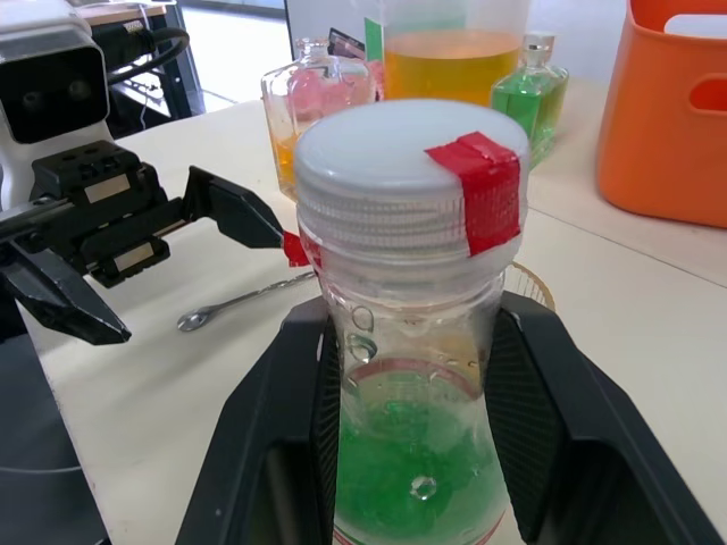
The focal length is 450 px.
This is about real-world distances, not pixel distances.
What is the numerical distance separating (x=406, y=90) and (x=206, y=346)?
1.282 feet

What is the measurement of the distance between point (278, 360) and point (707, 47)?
0.378m

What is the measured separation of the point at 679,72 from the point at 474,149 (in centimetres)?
35.0

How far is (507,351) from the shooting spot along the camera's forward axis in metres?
0.077

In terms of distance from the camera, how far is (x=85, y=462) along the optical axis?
22.8 centimetres

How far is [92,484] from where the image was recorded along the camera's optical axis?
220mm

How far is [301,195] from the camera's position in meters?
0.070

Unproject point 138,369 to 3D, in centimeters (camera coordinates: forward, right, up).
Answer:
(27.6, -14.1, -6.3)

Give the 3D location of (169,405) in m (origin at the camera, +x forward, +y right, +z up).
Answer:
(0.256, -0.112, -0.080)

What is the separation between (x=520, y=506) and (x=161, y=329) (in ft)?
0.928

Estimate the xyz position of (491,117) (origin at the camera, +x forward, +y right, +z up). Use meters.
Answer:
(0.077, 0.022, 0.026)

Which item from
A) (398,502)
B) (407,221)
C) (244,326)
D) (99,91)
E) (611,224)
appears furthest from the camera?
(611,224)

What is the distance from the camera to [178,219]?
24.1 cm

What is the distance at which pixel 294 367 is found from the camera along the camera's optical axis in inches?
2.70

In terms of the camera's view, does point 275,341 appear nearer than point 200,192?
Yes

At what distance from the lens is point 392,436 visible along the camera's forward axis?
9.4 centimetres

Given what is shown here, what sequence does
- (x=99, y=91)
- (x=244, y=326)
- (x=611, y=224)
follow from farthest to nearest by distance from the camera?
(x=611, y=224) → (x=244, y=326) → (x=99, y=91)

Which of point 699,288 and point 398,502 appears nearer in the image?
point 398,502

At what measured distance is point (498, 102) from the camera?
451mm

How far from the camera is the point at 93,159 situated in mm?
193

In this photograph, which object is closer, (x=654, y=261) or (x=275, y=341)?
(x=275, y=341)

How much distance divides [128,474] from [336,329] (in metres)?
0.205

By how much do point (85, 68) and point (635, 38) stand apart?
0.368 m
